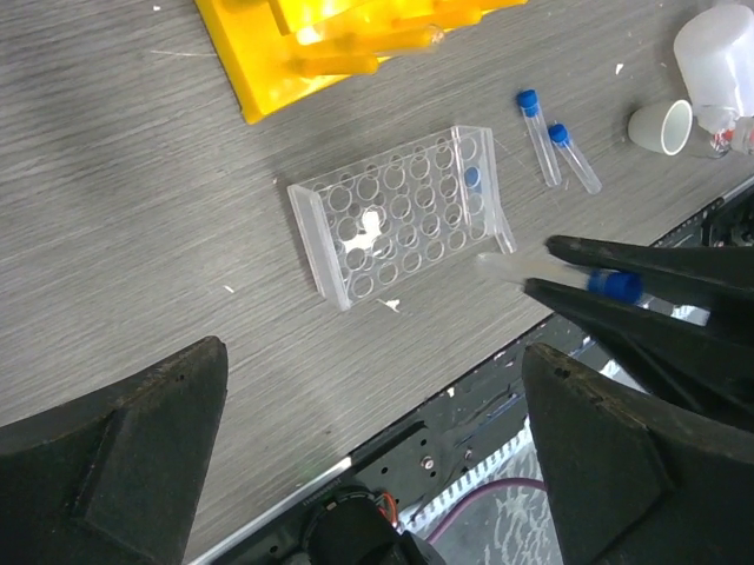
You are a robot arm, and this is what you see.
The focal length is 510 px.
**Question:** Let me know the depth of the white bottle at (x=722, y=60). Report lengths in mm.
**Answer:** Close to 428 millimetres.

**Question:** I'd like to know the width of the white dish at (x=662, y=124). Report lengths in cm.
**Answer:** Around 5.4 centimetres across.

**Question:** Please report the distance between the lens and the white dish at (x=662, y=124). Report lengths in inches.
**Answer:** It's about 16.7 inches away.

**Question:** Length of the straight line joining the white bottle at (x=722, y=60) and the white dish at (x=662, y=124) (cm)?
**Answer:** ~7.8 centimetres

